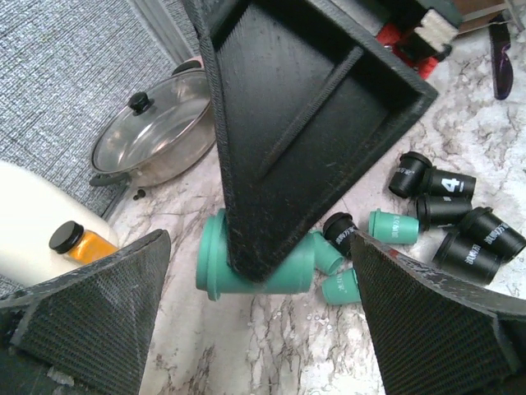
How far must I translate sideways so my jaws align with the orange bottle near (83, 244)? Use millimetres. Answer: 223 millimeters to the left
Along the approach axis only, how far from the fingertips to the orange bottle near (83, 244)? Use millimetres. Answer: 134 millimeters
